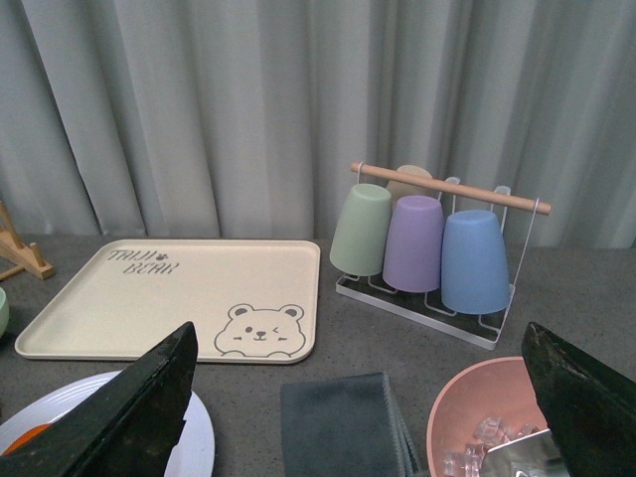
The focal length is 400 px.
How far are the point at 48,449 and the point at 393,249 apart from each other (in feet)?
1.492

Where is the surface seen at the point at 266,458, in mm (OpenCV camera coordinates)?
(-49, 204, 372)

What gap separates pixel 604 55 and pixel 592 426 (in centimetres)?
66.0

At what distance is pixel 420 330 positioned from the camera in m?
0.518

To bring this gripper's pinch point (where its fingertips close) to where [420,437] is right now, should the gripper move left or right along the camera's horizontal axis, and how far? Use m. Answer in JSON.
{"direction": "right", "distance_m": 0.092}

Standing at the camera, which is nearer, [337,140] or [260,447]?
[260,447]

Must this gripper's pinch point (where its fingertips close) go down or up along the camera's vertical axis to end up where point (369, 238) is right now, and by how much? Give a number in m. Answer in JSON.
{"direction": "up", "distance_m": 0.028}

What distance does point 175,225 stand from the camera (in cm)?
72.8

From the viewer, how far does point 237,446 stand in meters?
0.384

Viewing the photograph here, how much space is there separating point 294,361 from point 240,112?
0.382 metres

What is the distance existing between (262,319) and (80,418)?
0.478 m

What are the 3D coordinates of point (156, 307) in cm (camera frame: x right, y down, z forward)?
(-23.2, 9.2, 56.5)

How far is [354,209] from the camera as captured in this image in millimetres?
510

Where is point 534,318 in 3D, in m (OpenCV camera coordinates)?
(0.293, 0.102, 0.535)

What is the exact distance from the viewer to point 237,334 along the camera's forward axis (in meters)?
0.514

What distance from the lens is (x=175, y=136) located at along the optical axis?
629 mm

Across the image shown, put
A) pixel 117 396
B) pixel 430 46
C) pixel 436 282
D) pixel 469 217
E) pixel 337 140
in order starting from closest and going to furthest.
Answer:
pixel 117 396
pixel 469 217
pixel 436 282
pixel 430 46
pixel 337 140

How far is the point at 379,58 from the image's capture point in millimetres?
584

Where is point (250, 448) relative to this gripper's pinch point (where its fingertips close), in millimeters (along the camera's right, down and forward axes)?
(-74, 177, 281)

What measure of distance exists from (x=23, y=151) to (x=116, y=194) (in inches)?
6.29

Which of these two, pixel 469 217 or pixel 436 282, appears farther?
pixel 436 282

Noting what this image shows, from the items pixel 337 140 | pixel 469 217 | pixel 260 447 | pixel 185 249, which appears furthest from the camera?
pixel 185 249

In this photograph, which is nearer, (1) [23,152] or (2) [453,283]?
(2) [453,283]

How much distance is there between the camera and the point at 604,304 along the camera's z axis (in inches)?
21.96

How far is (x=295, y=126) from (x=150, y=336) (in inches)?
14.81

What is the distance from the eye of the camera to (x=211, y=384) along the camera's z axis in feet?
1.470

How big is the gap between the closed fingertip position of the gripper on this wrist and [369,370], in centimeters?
38.8
